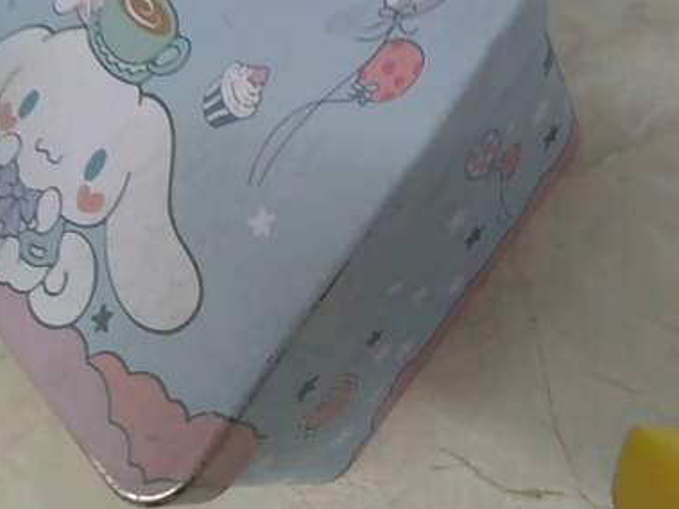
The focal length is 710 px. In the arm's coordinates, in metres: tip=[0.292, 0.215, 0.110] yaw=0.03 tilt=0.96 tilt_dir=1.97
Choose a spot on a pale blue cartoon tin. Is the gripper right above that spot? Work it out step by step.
Pale blue cartoon tin: at (224, 119)
Where the gripper would land: (464, 487)
Gap right in the picture ≈ -0.022 m
Gap up in the picture ≈ 0.070 m
Picture right, in the arm's axes = (cos(yaw), sin(yaw)) = (cos(0.03), sin(0.03)) = (1.000, 0.030)
Picture up, in the arm's axes = (-sin(yaw), cos(yaw)) = (-0.030, 1.000)
Move = gap right × picture right + gap up × picture up = -0.022 × (1.000, 0.030) + 0.070 × (-0.030, 1.000) = (-0.024, 0.069) m
Goal = tip + move = (0.292, 0.215) + (-0.024, 0.069) = (0.268, 0.284) m
Distance to move = √((-0.024)² + 0.069²) = 0.073 m
Lined up (within 0.02 m)? 0.073 ≥ 0.02, so no
